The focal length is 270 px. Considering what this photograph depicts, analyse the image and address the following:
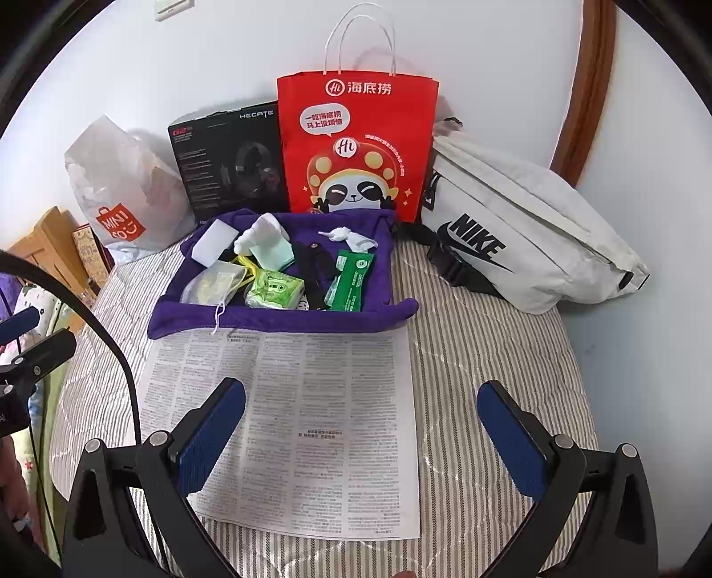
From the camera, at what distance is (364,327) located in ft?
1.130

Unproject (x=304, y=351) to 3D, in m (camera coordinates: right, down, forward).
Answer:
(-0.072, 0.062, 0.339)

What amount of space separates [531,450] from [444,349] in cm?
29.1

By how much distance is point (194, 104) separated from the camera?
0.351 metres

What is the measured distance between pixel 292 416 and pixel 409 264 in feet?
0.952

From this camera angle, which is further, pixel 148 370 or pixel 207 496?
pixel 148 370

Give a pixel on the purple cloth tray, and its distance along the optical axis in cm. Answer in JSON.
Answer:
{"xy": [284, 320], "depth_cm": 33.7}

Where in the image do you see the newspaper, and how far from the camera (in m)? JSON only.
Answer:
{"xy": [312, 413], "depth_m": 0.290}

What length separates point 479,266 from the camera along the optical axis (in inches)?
15.66

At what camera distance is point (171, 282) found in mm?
357

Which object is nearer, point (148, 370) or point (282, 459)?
point (282, 459)

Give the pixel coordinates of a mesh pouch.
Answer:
[214,284]

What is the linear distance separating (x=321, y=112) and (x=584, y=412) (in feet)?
1.921

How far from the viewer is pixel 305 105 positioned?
319 millimetres

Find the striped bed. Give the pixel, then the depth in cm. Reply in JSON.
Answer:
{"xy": [485, 355], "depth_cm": 34.0}

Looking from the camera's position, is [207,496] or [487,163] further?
[487,163]

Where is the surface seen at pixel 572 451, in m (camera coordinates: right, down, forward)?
(0.061, 0.044, 0.053)

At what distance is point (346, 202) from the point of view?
0.445 m

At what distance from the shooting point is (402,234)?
0.476 m

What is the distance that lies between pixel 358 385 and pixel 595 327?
0.495 m

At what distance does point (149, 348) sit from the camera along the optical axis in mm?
327
